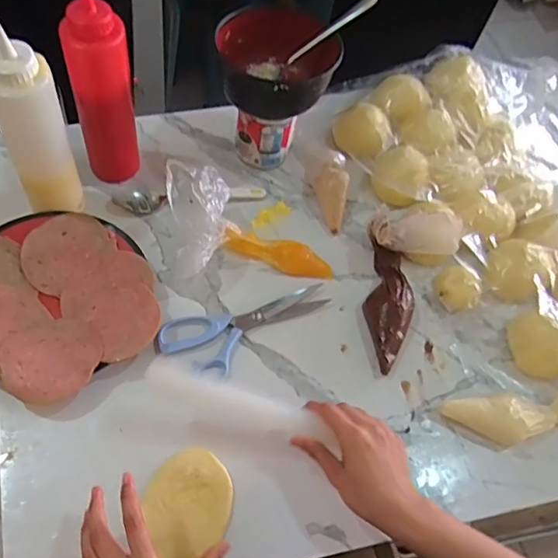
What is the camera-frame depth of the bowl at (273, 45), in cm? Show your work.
Edges: (216, 52), (343, 52)
Physical span parallel to the image plane ≈ 14.6 cm
Apparent span = 343 - 216 = 127 px
Focal length ≈ 520 px
Depth = focal length · physical span / apparent span = 520 · 14.6 / 127 = 59.8 cm
